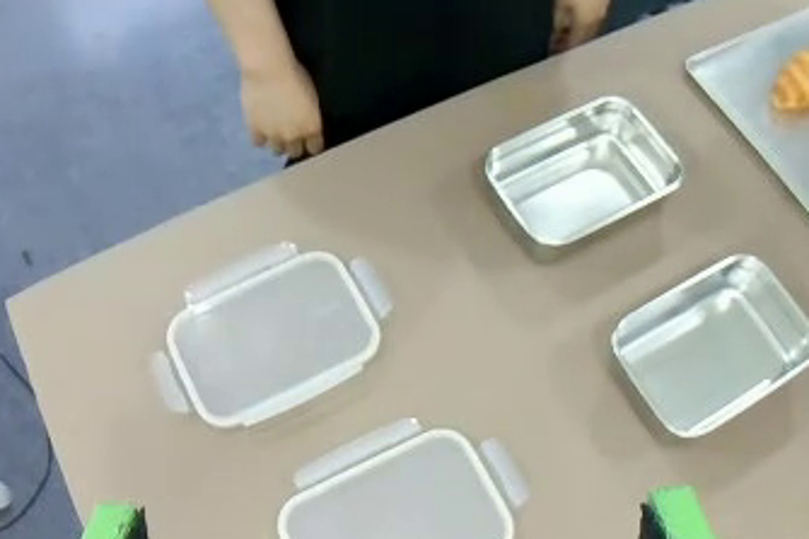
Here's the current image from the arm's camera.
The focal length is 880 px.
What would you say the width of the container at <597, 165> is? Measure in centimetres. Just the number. 12.3
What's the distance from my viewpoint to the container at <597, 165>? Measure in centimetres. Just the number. 92.3
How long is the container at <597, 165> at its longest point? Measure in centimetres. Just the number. 18.0
